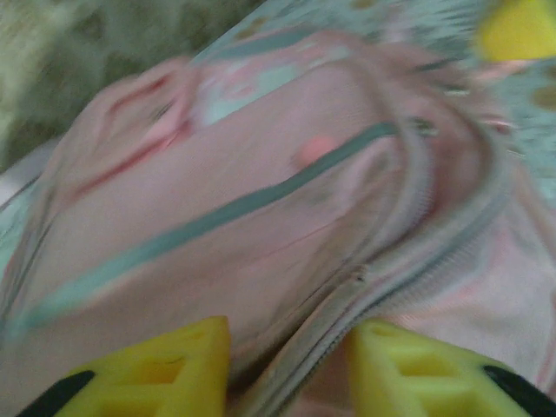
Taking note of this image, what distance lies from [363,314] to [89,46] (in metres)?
0.479

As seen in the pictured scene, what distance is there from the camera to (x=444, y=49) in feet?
1.293

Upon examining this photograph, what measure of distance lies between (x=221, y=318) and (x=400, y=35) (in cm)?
45.7

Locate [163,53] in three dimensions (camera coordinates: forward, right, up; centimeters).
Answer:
(49.6, -17.3, 23.0)

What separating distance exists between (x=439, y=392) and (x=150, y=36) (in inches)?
21.23

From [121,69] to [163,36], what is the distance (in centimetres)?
8.2

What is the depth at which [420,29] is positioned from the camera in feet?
1.406

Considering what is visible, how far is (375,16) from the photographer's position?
469 millimetres

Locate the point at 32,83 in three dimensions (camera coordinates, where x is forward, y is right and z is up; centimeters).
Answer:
(38.7, -28.7, 14.5)

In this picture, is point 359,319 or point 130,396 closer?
point 130,396

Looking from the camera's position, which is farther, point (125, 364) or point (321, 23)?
point (321, 23)

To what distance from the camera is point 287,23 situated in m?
0.510

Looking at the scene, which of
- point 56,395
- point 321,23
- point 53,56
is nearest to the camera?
point 56,395

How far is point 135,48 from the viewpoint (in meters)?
0.461

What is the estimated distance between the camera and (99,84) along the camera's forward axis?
443 millimetres

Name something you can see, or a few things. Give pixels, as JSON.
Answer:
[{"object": "blurred pink student bag", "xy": [261, 243]}, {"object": "grey zipper", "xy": [391, 278]}]

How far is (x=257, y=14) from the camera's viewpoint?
21.69 inches

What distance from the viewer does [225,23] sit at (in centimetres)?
55.9
